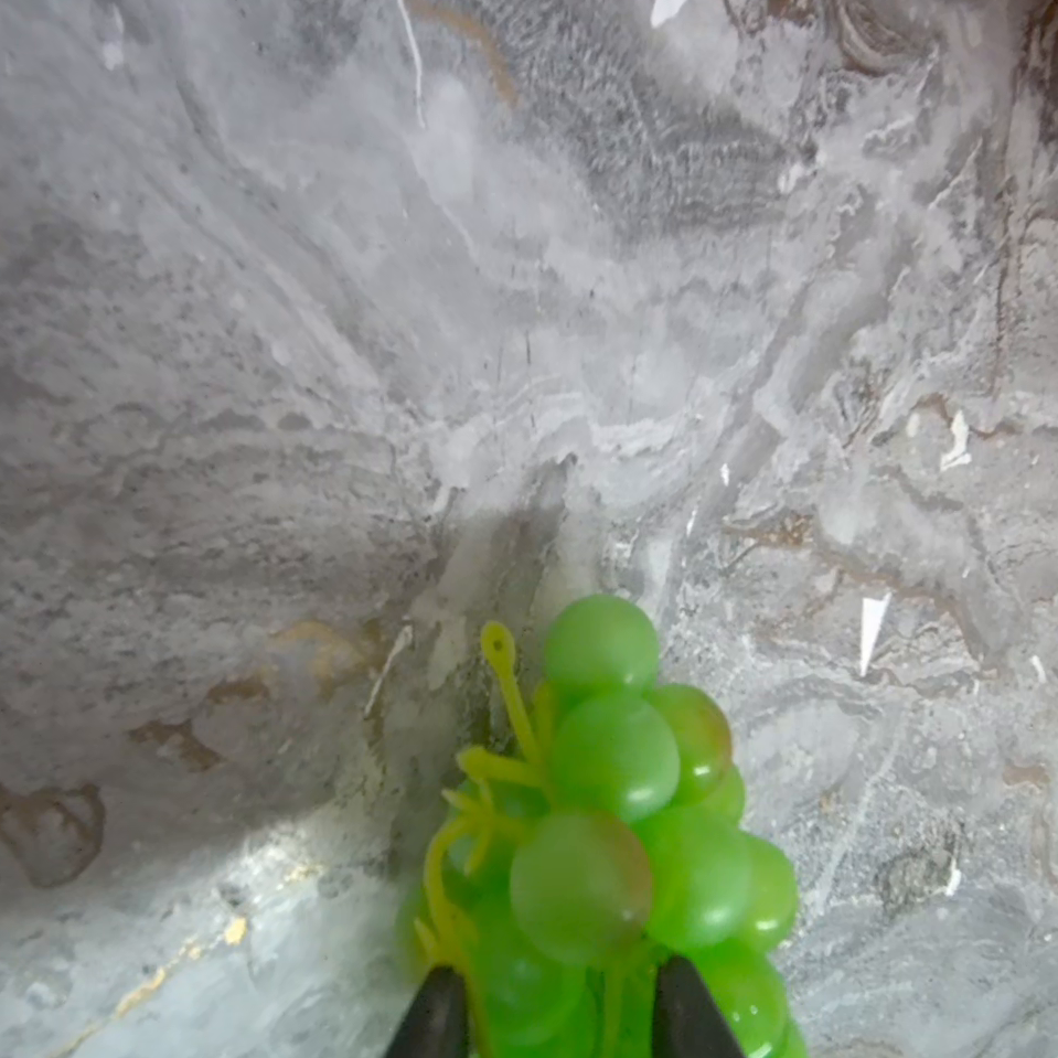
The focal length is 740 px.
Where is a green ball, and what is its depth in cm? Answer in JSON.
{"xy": [597, 644], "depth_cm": 11.2}
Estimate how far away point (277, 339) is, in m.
0.10
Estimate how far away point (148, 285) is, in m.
0.10
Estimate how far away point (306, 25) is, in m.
0.10
